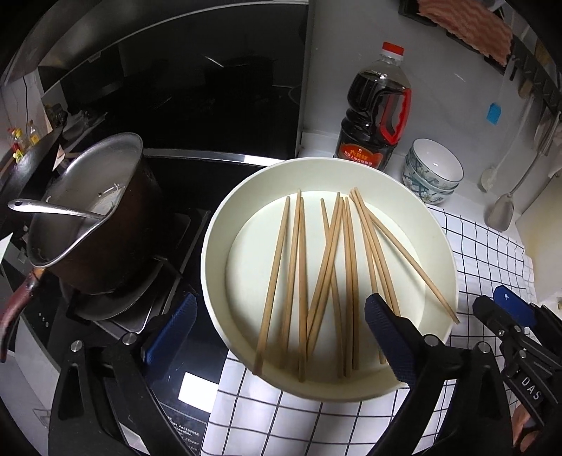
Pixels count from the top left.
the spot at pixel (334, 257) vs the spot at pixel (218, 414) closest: spot at pixel (218, 414)
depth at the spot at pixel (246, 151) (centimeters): 38
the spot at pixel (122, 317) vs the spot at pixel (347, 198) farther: spot at pixel (347, 198)
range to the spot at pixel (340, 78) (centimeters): 30
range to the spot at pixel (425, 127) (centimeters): 32
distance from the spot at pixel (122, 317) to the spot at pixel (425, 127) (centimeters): 61
